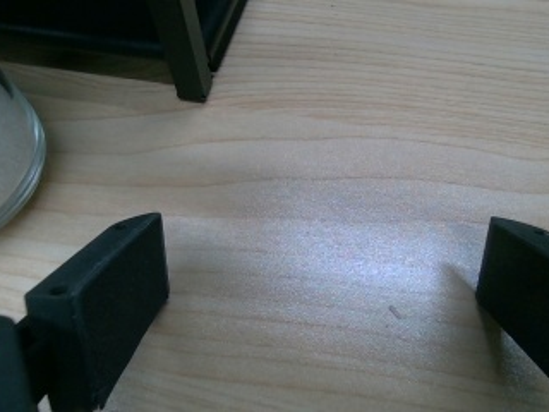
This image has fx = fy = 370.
<question>Of the spot at (168, 378) and the spot at (290, 102), which one is farther from the camera?</question>
<answer>The spot at (290, 102)</answer>
<question>Depth reading at the spot at (494, 74)? No need to be exact. Say it as you would aloud.</question>
<answer>Four inches</answer>
<question>Give me the depth of the spot at (369, 186). No need to be exact. Say it as you would aloud.</question>
<answer>Three inches</answer>
<question>I'd like to know the distance between the spot at (506, 392) and the spot at (369, 186). No need to be exact. Say it as you would aloud.</question>
<answer>Two inches</answer>
<question>camera to the spot at (458, 277) distance pls
No need to be exact. Say it as you would aloud.</question>
<answer>Three inches</answer>
<question>Along the viewing direction, how far away is the spot at (31, 110)? No need to be exact. Say it as you would aloud.</question>
<answer>Three inches</answer>
